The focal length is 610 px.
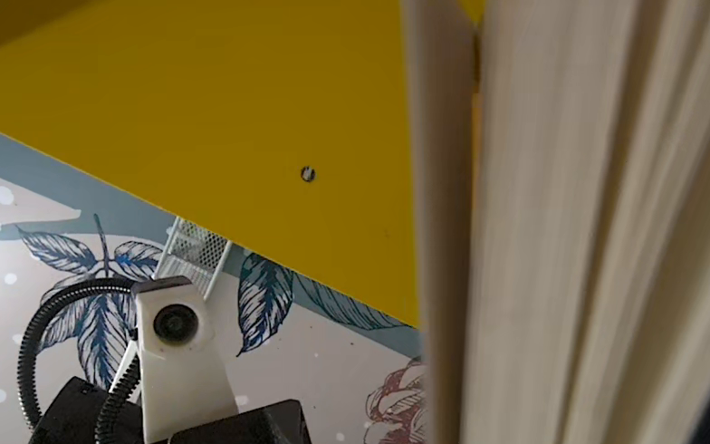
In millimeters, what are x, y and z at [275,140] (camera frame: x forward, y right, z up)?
(261, -28, 27)

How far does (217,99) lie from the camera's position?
0.258 meters

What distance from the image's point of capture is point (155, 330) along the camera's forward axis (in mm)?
351

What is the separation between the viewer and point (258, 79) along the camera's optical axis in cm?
25.8

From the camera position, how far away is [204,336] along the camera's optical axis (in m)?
0.360

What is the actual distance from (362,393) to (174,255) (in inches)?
10.34

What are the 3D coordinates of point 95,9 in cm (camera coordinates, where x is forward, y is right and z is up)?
(25.4, -8.7, 6.6)

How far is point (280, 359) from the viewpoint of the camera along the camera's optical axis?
2.491ft

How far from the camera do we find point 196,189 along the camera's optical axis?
0.261 metres

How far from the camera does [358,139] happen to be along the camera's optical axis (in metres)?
0.262

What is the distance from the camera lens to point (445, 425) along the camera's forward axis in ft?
0.199

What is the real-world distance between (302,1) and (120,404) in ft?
0.879

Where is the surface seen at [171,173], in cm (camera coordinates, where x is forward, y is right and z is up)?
(26.0, -6.7, 1.5)

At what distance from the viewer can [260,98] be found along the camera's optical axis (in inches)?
10.21
